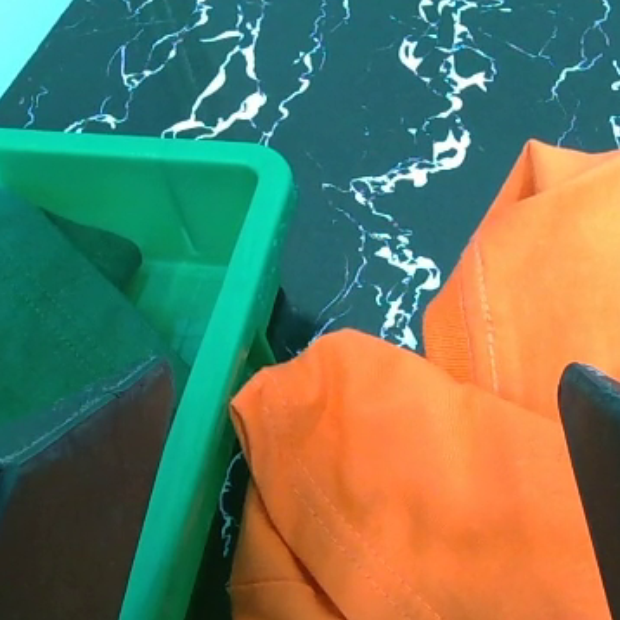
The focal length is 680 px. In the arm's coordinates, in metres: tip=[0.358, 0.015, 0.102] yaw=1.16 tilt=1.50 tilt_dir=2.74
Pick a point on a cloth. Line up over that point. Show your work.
Cloth: at (414, 572)
Going straight down, the gripper lands at: (381, 493)
Error right in the picture ≈ 0.009 m
Error up in the picture ≈ -0.023 m
Picture right, in the arm's axes = (cos(yaw), sin(yaw)) = (cos(1.16), sin(1.16)) = (0.399, 0.917)
Picture up, in the arm's axes = (-sin(yaw), cos(yaw)) = (-0.917, 0.399)
Move = error right · picture right + error up · picture up = 0.009 · (0.399, 0.917) + (-0.023) · (-0.917, 0.399) = (0.025, -0.001) m
Goal = tip + move = (0.358, 0.015) + (0.025, -0.001) = (0.383, 0.014) m
Distance to move = √(0.025² + (-0.001)²) = 0.025 m
Lined up to begin with (within 0.02 m)? 0.025 ≥ 0.02, so no
